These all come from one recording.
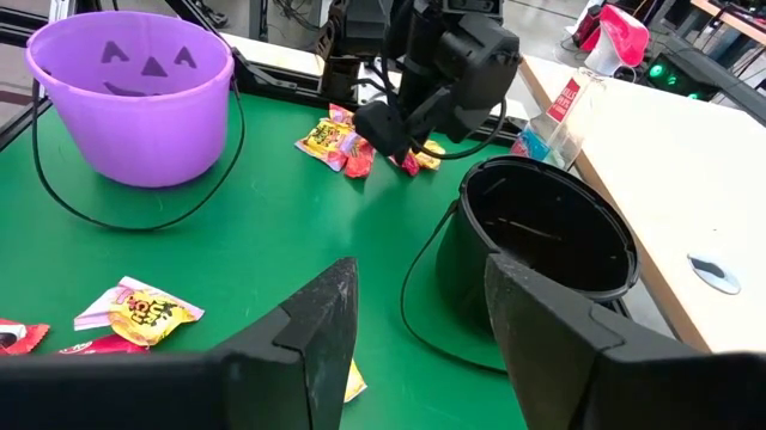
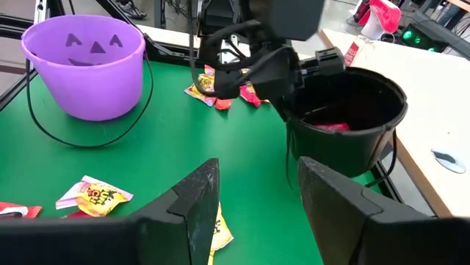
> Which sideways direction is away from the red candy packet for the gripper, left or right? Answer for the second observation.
Right
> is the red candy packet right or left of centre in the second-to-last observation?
Left
